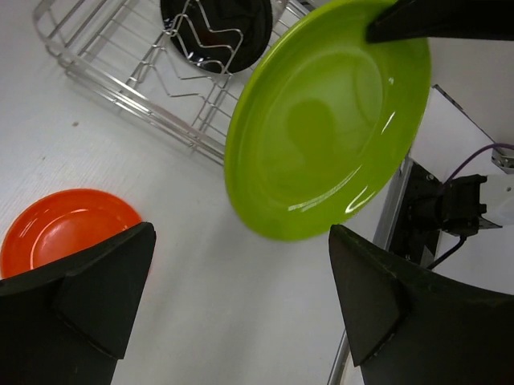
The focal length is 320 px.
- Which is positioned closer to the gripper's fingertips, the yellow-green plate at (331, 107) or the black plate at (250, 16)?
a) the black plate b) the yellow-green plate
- b)
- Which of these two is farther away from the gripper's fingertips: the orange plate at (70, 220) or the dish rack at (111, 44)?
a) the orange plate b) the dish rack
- b)
